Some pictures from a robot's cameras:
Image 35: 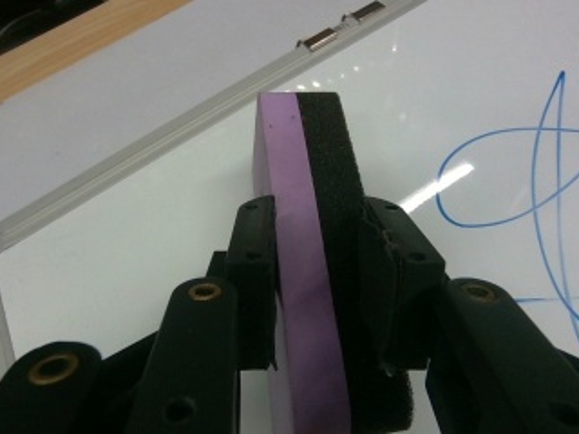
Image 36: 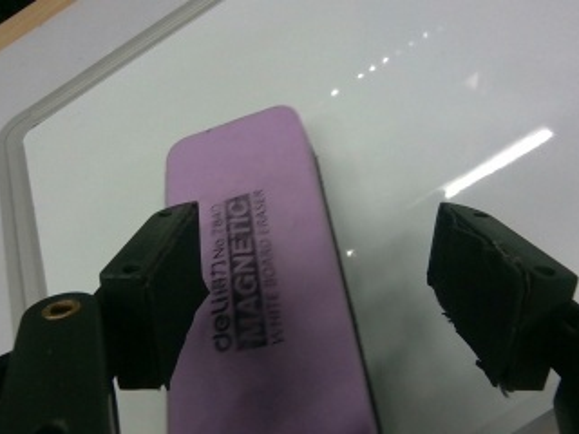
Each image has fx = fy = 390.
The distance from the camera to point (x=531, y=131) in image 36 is 13 cm.
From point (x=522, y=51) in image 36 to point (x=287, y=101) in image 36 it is 9 cm.
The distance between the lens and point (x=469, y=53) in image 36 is 15 cm.
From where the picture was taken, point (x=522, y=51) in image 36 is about 15 cm away.
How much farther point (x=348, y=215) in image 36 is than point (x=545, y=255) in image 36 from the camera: 7 cm.
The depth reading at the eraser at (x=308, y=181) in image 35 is 11 cm.
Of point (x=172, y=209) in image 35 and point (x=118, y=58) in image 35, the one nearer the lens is point (x=172, y=209) in image 35.
